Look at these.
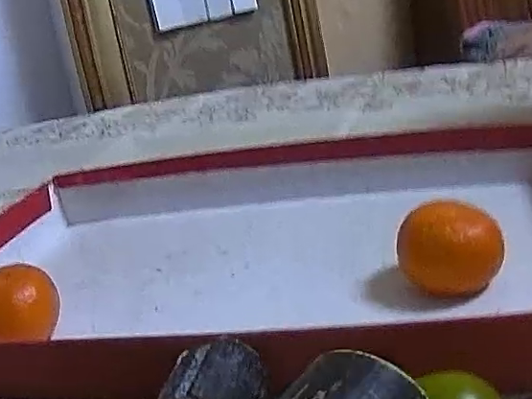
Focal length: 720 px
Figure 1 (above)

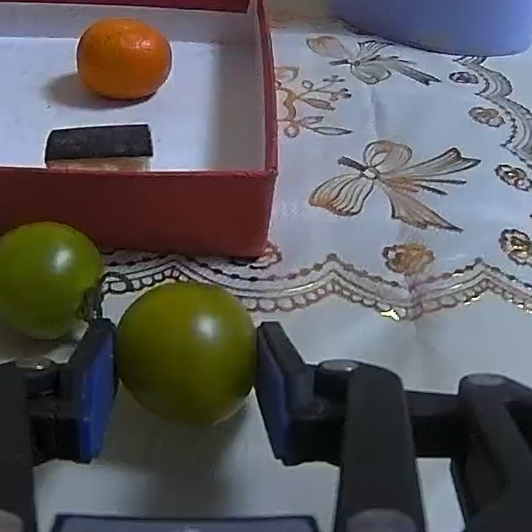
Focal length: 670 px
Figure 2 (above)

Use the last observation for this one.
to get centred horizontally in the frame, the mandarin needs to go right.
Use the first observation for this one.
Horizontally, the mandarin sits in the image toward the right.
